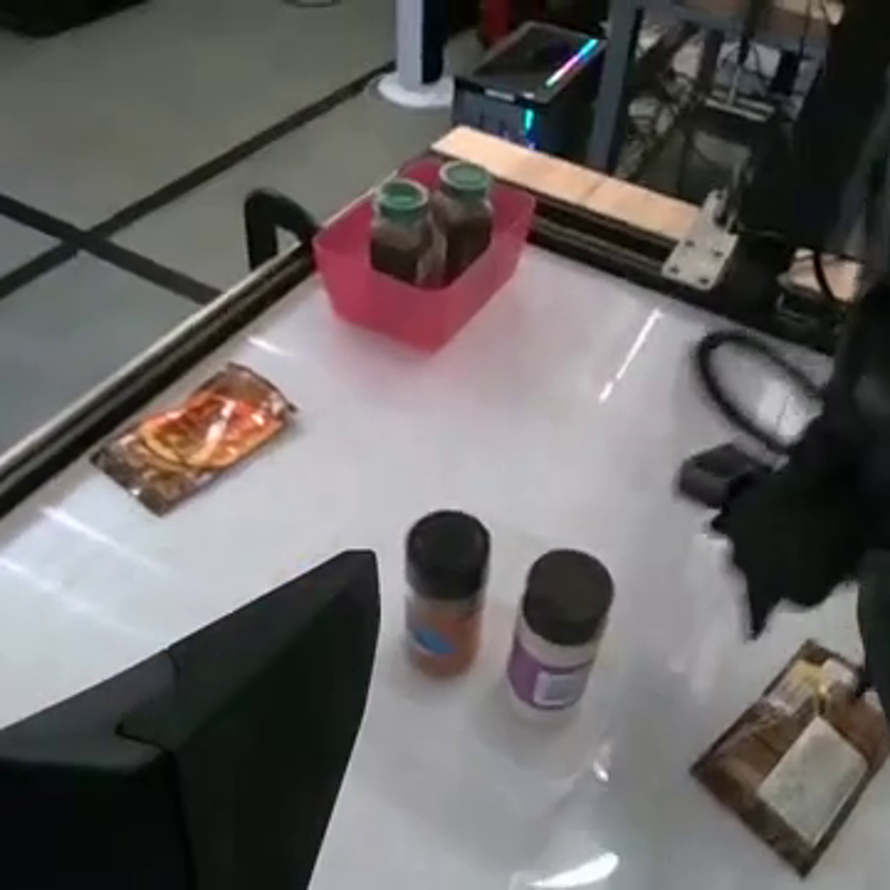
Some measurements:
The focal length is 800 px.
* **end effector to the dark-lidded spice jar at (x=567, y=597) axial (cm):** 24.8
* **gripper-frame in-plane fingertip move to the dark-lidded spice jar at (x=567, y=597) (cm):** left: 0.5, down: 14.5
